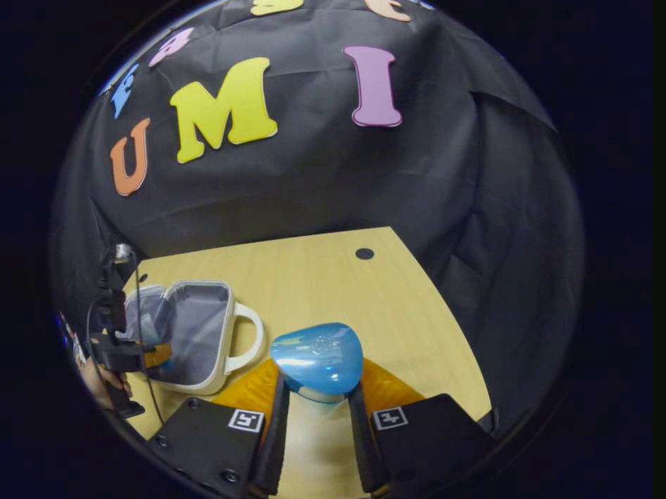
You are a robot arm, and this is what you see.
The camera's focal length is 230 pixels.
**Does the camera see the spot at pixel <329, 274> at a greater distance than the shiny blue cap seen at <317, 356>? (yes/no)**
Yes.

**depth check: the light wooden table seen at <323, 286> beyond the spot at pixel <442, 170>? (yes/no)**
No.

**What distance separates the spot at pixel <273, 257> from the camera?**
Estimated at 692 mm.

